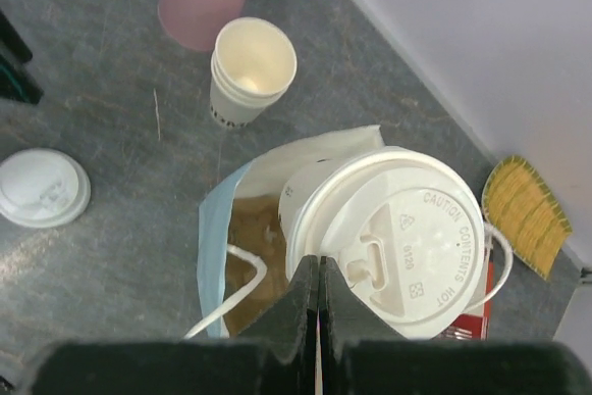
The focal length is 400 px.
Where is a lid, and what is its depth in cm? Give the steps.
Pixel: (44, 184)
Endpoints: (45, 149), (45, 227)
Size in the image = 227 − 149 = 78 px
Physical size ≈ 8.6 cm
Distance = focal length × physical size ÷ size in the image = 400 × 8.6 ÷ 78 = 44.1 cm
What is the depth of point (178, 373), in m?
0.032
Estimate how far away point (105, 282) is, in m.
0.454
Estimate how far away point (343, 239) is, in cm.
15.3
